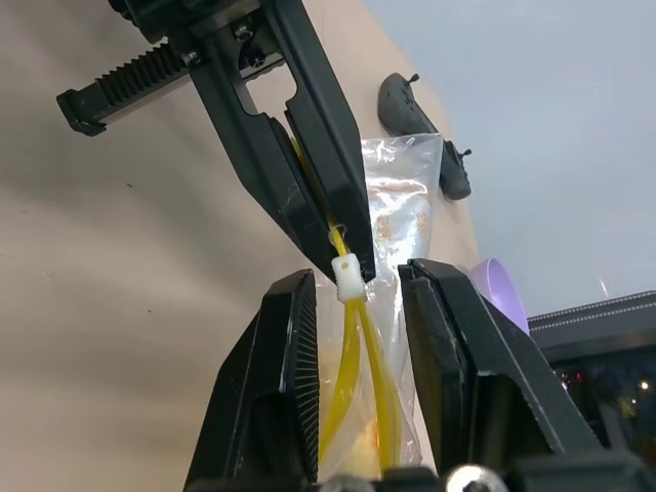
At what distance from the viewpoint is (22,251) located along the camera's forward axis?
0.493 feet

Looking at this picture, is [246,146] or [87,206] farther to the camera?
[87,206]

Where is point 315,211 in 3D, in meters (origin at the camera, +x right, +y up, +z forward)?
(-0.002, 0.009, 0.108)

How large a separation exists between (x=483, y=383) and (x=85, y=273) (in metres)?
0.162

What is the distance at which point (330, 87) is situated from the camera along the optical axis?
10.5 centimetres

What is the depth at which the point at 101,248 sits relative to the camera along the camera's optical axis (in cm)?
17.4

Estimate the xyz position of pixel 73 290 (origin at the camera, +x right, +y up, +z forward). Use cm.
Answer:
(-10.1, -1.8, 16.0)

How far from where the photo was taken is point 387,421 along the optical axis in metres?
0.100

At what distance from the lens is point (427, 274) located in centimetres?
8.1

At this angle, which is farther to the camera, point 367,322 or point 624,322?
point 624,322

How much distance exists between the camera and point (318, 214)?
10.9 cm

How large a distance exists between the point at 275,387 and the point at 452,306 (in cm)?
3.3

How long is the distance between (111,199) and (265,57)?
11.3cm

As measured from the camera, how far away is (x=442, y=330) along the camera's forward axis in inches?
2.66

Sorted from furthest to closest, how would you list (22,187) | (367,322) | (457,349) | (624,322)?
(624,322) > (22,187) > (367,322) > (457,349)

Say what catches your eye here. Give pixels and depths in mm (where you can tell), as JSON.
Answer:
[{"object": "clear plastic bag", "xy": [395, 219]}, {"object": "white slider", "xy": [349, 278], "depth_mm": 100}]

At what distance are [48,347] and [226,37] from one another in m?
0.128

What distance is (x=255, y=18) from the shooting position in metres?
0.106
